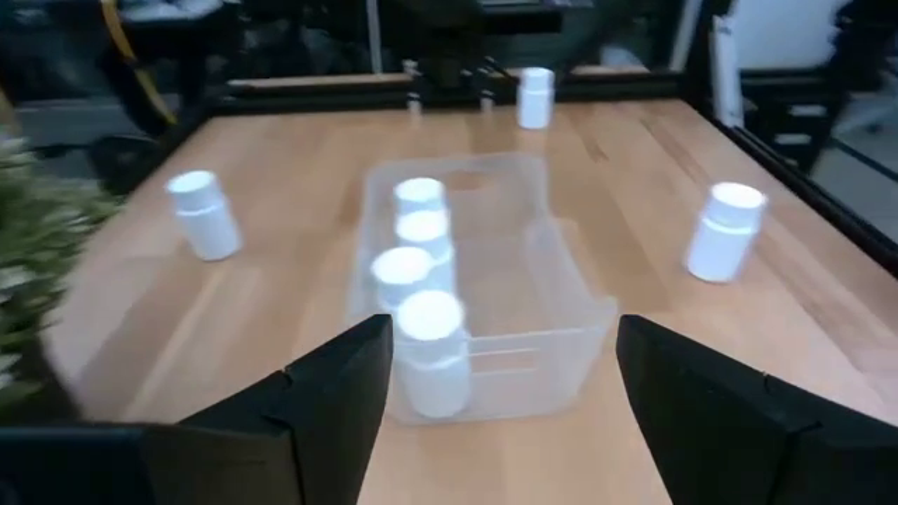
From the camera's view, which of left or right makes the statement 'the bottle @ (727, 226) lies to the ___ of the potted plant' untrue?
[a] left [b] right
a
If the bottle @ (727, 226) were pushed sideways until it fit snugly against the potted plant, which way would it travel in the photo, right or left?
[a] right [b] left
b
